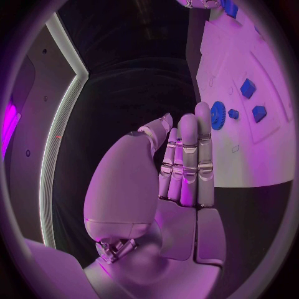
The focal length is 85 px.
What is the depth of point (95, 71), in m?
1.228
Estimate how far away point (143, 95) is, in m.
0.738
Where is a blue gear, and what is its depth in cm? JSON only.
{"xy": [217, 115], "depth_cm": 15.7}
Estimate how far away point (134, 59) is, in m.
1.008
